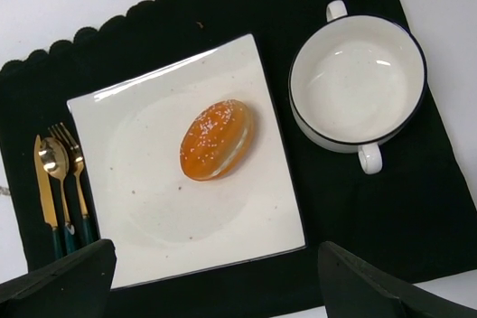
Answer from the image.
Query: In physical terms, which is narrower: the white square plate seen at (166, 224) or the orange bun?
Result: The orange bun.
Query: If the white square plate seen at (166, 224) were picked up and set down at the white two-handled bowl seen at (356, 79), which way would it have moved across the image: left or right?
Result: Right.
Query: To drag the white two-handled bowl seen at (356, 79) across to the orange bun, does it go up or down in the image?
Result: Down.
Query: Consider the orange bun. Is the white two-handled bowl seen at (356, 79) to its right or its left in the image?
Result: Right.
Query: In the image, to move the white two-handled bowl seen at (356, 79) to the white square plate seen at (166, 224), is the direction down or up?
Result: Down.
